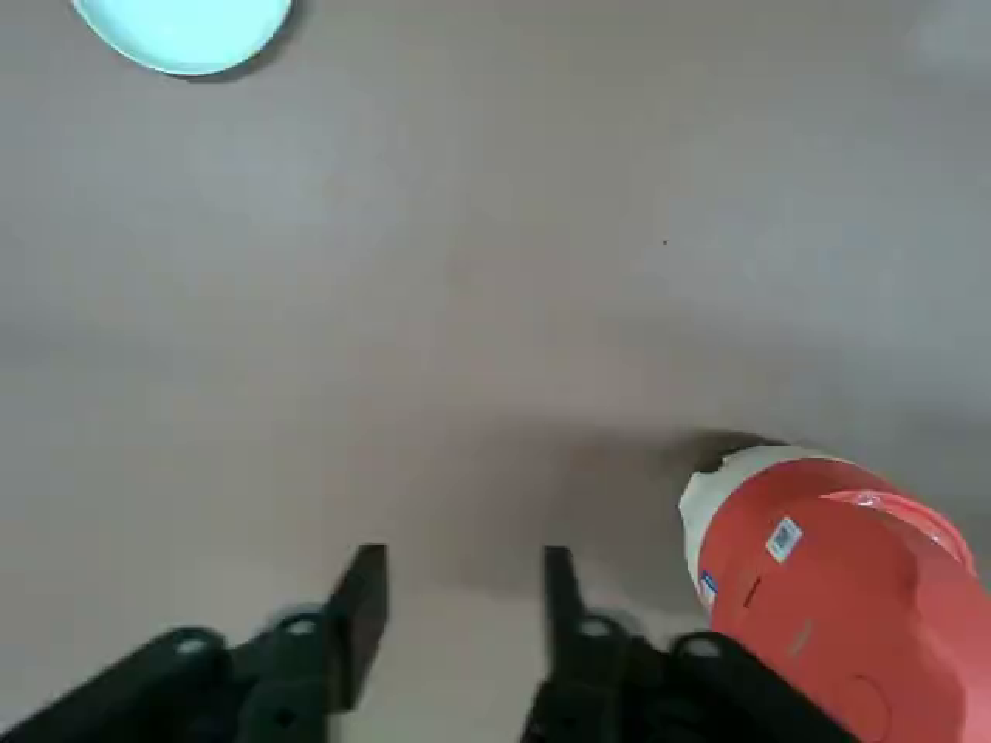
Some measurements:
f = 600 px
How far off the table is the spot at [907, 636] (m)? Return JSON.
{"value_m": 0.297}
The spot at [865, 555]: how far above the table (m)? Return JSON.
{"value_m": 0.252}
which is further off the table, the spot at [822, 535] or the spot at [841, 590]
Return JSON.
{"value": "spot at [841, 590]"}
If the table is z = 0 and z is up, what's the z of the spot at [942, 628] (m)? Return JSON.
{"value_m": 0.302}
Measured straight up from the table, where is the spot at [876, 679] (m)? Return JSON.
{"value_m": 0.291}
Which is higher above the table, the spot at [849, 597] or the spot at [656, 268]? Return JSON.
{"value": "spot at [849, 597]"}
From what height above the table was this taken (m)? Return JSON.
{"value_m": 0.539}
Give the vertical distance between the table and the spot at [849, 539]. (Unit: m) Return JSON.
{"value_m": 0.235}
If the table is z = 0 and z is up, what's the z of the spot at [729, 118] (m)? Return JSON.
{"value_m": 0.000}
